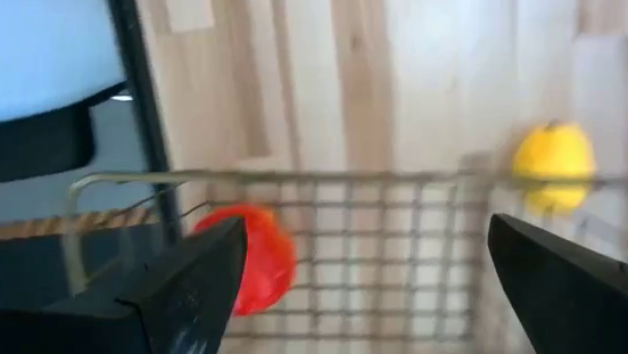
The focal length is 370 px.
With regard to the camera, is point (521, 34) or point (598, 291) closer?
point (598, 291)

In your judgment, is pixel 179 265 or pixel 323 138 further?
pixel 323 138

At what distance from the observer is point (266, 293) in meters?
0.26

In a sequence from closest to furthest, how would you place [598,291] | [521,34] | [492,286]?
[598,291]
[521,34]
[492,286]

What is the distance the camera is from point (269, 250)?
253 millimetres

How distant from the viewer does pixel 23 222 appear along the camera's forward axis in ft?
4.15

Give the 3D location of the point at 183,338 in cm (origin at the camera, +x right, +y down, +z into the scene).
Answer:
(-2.5, 3.2, 7.4)

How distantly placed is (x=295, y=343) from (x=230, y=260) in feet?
0.90

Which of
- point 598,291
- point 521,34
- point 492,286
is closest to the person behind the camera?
point 598,291

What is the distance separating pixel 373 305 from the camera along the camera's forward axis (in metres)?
0.32

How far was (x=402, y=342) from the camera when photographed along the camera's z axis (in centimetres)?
32.9

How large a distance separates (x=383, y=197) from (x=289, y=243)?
0.08 meters

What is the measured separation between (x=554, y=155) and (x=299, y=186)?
18.6 cm

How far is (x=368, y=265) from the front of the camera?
1.028ft

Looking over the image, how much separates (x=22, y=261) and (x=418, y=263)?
125.9 cm

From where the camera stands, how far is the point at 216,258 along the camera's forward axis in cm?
8.7

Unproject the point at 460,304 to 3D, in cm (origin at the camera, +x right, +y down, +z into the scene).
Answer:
(12.7, 11.1, 31.7)

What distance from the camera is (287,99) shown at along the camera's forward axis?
28.3cm

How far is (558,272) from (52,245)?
52.31 inches

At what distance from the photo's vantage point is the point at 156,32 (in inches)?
10.86

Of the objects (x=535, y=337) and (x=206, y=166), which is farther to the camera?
(x=206, y=166)

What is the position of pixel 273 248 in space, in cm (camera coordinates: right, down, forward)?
(-2.7, 4.9, 25.5)

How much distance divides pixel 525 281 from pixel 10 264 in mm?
1426
